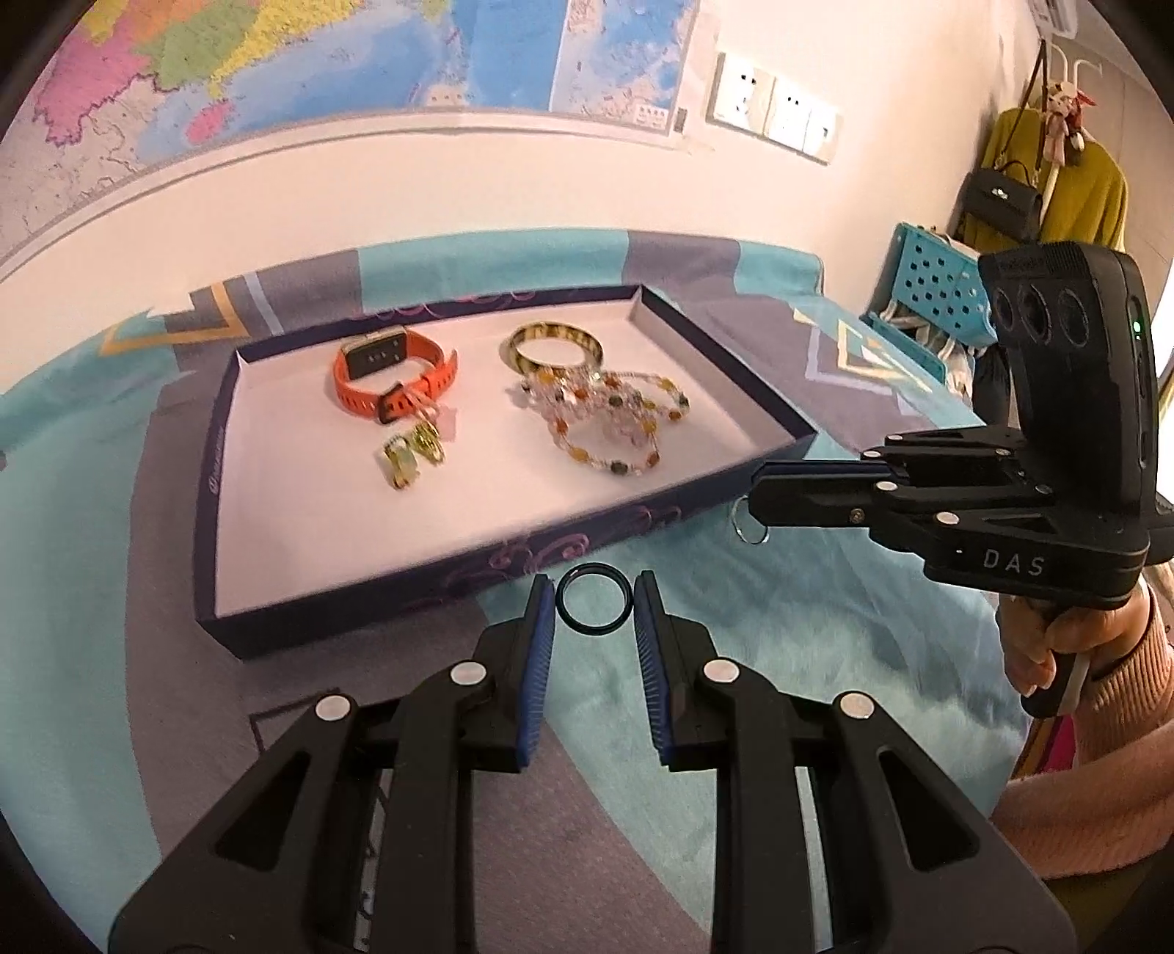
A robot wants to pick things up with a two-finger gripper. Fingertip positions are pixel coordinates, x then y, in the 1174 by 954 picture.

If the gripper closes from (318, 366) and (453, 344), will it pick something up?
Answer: No

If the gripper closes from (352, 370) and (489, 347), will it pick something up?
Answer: No

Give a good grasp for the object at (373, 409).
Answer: [[332, 415], [446, 353]]

